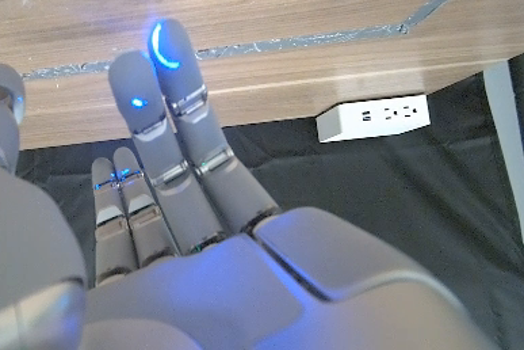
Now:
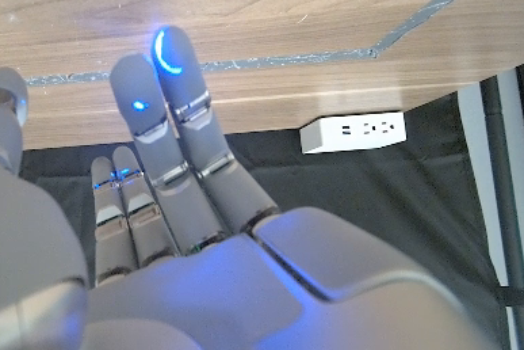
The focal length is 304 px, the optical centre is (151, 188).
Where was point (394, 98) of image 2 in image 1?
[417, 80]
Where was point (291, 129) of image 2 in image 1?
[307, 117]
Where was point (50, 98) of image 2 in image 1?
[62, 91]
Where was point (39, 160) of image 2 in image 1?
[51, 158]
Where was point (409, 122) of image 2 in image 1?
[433, 106]
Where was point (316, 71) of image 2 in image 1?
[340, 51]
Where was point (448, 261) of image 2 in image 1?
[478, 249]
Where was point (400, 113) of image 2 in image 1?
[423, 96]
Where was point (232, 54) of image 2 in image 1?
[253, 36]
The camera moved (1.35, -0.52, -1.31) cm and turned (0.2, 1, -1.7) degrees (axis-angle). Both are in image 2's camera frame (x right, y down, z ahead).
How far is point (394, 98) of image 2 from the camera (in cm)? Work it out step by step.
Match in image 1: (417, 80)
Lens distortion: small, but non-square pixels can throw off triangulation
Depth by eye ~ 43.2 cm
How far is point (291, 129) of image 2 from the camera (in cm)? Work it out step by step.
Match in image 1: (307, 117)
Lens distortion: small
With the camera's turn undone = (307, 117) rotated by (-0.2, -1, 1.7) degrees = (302, 123)
Shift in x = 302 - 291 = 11 px
Pixels from centre = 302 - 151 = 151 px
Depth = (focal length * move right - pixels from centre * move ahead) / shift = (304 * 1.35 - 151 * (-1.31)) / 11 = (410.4 - (-197.81)) / 11 = 608.21 / 11 = 55.3 cm
